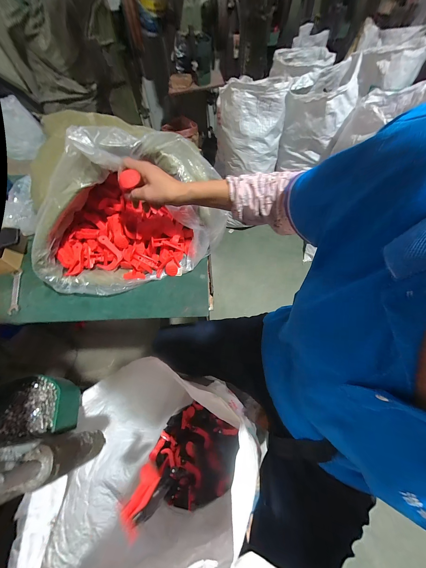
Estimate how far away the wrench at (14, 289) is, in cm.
49.6
